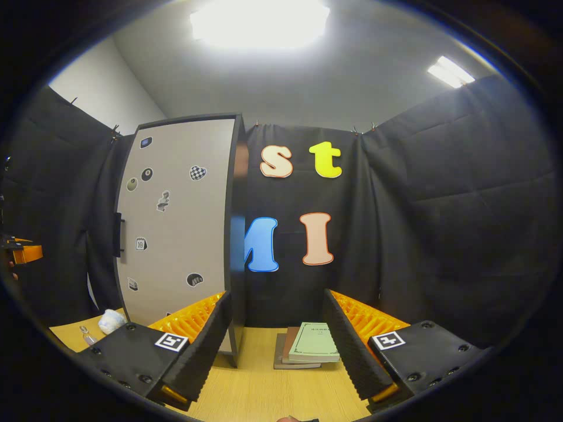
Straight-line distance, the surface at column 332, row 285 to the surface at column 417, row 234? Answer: It's about 0.540 m.
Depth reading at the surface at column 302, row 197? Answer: Looks like 1.013 m.
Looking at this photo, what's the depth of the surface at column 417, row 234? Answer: Its depth is about 0.667 m.
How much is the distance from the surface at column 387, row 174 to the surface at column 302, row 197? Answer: Estimated: 0.497 m.
